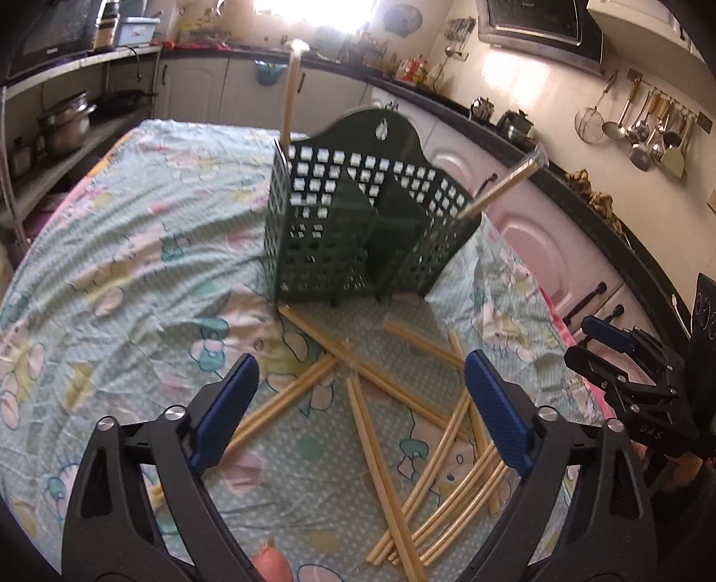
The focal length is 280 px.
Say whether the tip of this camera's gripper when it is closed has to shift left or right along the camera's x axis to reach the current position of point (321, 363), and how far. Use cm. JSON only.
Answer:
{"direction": "left", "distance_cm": 2.7}

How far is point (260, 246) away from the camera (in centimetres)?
27.3

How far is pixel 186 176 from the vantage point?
31.5 cm

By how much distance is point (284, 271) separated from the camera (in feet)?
0.65

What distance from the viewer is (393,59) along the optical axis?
153.8cm

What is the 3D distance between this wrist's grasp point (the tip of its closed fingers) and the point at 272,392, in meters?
0.09

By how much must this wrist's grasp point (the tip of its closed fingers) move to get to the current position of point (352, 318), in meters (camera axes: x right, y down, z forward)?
(-0.004, -0.005, 0.118)

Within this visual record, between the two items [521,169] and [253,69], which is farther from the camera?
[253,69]

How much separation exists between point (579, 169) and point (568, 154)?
0.09 metres

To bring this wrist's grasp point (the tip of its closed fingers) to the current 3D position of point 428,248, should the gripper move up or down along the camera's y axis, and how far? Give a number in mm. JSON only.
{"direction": "up", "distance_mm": 68}

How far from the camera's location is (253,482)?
0.13 metres

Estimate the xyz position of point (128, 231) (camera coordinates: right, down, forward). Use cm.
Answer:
(-24.5, -5.8, 21.6)

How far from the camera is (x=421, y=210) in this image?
0.695ft

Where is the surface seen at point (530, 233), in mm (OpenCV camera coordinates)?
(393, -118, 529)

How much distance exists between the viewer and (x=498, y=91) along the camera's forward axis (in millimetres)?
1103

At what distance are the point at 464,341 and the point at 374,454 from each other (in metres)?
0.16

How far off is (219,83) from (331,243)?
62.13 inches

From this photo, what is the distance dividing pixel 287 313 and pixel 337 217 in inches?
3.52

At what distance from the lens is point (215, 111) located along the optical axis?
1.20m

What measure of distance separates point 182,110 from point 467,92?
5.646 feet

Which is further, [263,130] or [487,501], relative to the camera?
[263,130]

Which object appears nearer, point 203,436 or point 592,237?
point 203,436

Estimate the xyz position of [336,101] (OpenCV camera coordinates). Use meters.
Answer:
(-0.125, -1.082, 1.371)

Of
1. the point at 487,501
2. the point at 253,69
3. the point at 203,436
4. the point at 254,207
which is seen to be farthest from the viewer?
the point at 253,69

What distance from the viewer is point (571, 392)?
0.894 ft

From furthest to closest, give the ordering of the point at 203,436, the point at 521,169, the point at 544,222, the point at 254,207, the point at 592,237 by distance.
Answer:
1. the point at 544,222
2. the point at 592,237
3. the point at 254,207
4. the point at 521,169
5. the point at 203,436

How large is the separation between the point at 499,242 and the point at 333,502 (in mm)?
501
